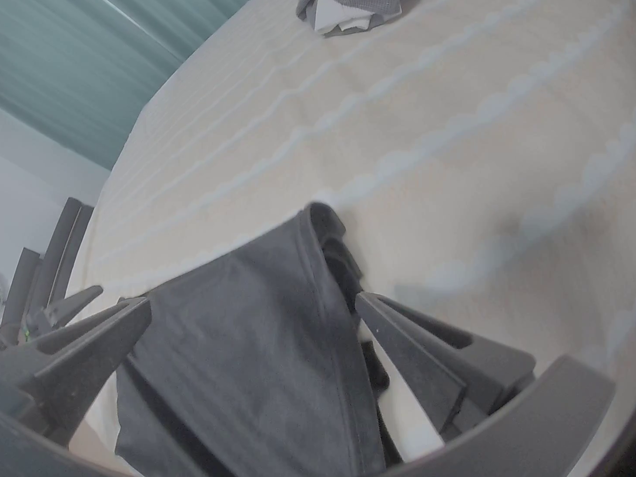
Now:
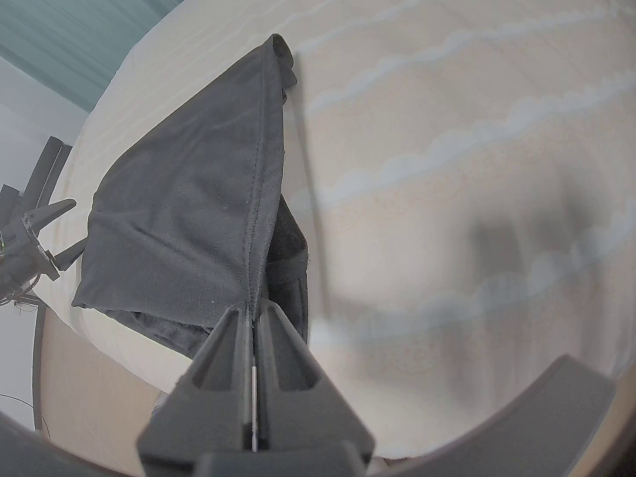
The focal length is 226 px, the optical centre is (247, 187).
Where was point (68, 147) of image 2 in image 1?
[88, 209]
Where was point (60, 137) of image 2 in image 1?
[79, 197]
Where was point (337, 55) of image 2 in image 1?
[450, 192]
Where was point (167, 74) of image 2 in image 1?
[185, 161]
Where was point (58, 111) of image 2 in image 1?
[75, 171]
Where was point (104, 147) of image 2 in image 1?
[122, 241]
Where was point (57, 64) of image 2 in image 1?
[70, 126]
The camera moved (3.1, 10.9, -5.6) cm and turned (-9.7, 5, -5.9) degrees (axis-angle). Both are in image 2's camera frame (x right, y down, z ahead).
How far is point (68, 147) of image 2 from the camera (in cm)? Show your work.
Same point in image 1: (88, 209)
Lens distortion: too large to triangulate
Estimated depth ≈ 193.0 cm
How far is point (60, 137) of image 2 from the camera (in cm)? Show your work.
Same point in image 1: (79, 197)
Lens distortion: too large to triangulate
Estimated depth ≈ 189.0 cm
